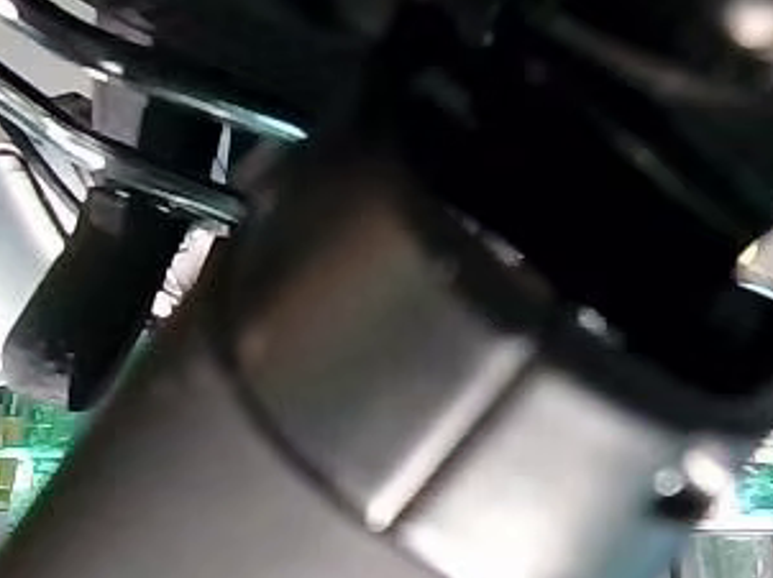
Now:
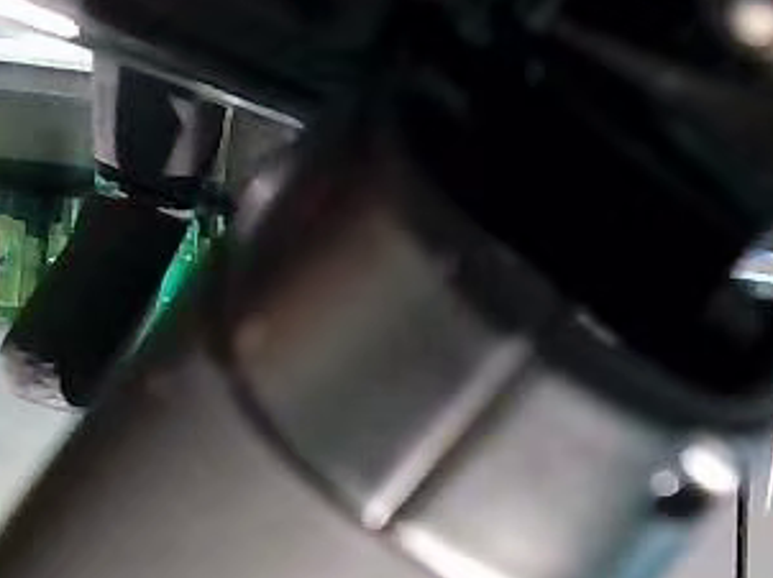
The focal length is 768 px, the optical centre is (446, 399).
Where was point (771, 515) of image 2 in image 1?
out of view
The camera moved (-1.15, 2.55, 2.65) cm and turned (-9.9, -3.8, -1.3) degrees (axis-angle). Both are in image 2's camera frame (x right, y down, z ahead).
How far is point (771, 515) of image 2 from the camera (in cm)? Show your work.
In image 1: out of view, so can't triangulate
Estimated depth ≈ 71.3 cm
